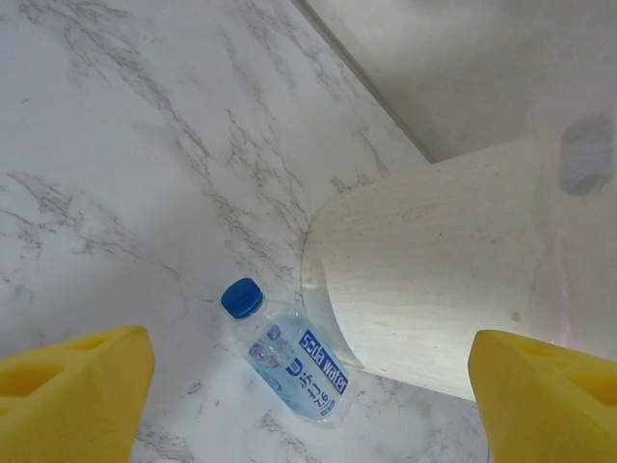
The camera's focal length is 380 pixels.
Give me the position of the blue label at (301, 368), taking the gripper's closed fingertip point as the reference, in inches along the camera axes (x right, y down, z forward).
(-0.2, 3.4, 8.7)
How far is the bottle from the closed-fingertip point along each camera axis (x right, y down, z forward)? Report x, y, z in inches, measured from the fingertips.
(-0.9, 2.6, 8.5)
